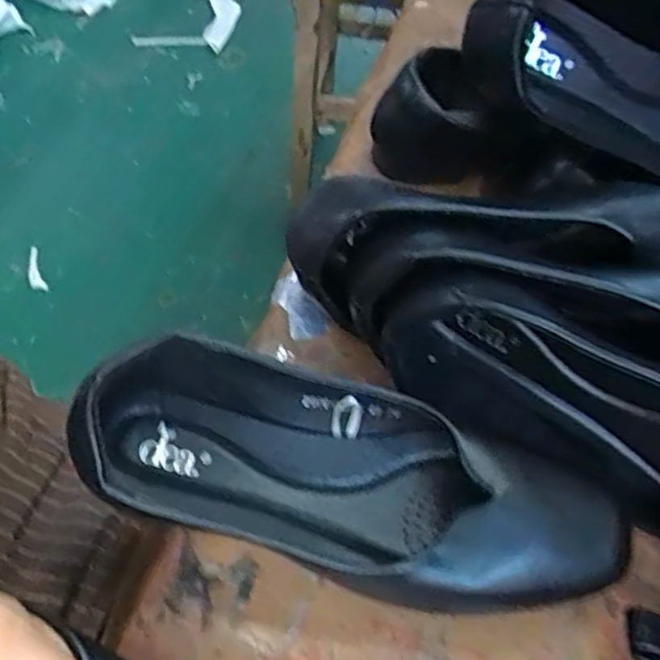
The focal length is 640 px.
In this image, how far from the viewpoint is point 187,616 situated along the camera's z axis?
0.259m

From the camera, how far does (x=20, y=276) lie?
4.043 ft

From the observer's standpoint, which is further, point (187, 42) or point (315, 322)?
point (187, 42)

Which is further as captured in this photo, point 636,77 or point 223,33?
point 223,33

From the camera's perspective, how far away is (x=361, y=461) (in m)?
0.288

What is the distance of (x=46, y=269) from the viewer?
1235 millimetres

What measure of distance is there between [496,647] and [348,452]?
99 millimetres

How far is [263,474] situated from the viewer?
11.16 inches

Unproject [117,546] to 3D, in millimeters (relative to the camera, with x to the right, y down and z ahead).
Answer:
(-117, 119, 350)

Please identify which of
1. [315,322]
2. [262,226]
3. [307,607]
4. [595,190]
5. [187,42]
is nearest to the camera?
[307,607]

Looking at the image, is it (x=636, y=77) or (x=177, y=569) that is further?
(x=636, y=77)

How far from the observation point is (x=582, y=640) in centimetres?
25.7

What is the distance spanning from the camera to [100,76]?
1623mm

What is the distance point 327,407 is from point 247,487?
50 mm

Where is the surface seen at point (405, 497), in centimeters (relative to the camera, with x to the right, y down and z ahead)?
(3.3, 7.4, 28.2)

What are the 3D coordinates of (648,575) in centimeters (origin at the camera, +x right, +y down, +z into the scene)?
(13.7, 10.6, 27.4)

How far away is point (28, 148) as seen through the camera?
4.819ft

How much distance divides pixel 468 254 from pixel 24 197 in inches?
51.62

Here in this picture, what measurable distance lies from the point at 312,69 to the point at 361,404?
3.008ft

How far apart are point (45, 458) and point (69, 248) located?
3.299 feet

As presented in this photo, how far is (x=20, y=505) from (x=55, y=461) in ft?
0.112

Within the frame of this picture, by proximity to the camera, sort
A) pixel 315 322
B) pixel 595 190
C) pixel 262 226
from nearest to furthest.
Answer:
pixel 595 190
pixel 315 322
pixel 262 226

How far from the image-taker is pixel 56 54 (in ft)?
5.365
